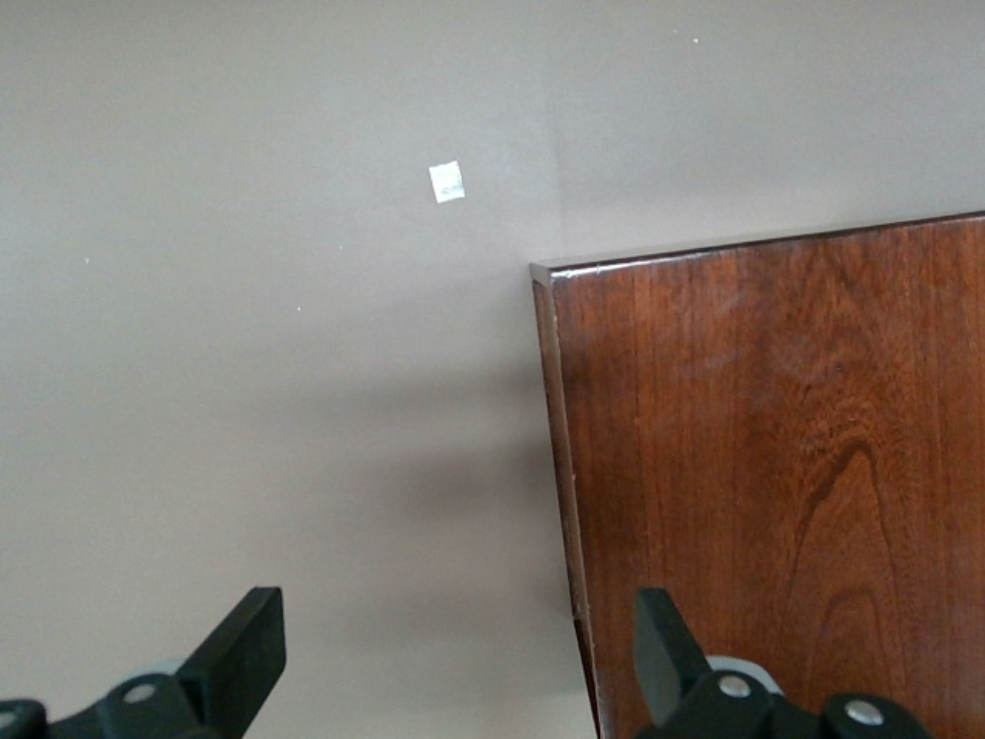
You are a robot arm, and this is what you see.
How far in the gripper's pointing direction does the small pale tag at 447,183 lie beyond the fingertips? 35.0 centimeters
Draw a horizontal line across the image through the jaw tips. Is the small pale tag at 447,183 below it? no
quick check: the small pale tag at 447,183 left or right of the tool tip left
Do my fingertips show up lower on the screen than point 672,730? no
